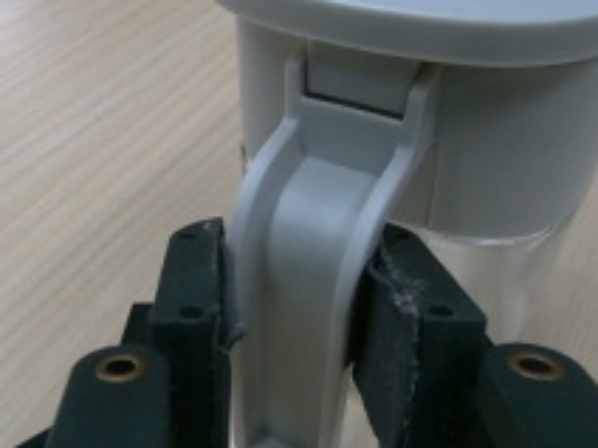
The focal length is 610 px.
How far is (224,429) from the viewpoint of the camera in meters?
0.078

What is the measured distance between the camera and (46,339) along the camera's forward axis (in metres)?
0.178

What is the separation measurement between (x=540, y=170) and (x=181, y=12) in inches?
11.20

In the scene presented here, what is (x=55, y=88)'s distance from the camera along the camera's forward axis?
27.8cm

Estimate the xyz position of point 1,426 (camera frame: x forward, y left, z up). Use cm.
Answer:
(15.8, 8.1, -5.5)

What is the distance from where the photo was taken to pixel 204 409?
0.249 feet

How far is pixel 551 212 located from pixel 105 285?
14.2cm

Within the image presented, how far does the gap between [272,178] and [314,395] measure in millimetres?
34

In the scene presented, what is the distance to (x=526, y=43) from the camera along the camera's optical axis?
0.228ft

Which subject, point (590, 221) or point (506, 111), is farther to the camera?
point (590, 221)

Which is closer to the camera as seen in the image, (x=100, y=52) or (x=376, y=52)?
(x=376, y=52)

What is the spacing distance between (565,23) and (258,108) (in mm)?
42

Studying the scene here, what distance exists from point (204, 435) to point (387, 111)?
0.048m

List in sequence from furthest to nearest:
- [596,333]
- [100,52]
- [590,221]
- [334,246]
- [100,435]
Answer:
[100,52], [590,221], [596,333], [334,246], [100,435]

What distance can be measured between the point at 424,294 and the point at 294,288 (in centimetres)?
1.7

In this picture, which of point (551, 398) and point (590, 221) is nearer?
point (551, 398)

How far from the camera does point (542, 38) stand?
6.9cm

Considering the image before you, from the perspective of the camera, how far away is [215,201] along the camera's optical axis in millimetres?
221

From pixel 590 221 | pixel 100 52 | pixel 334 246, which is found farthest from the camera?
pixel 100 52

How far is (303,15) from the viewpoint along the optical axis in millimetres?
74

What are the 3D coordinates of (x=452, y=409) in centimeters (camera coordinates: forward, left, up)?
(7.8, -1.9, -2.3)

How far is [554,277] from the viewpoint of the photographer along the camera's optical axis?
0.639ft

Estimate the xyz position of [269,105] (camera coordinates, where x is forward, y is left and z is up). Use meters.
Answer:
(0.091, 0.005, 0.018)
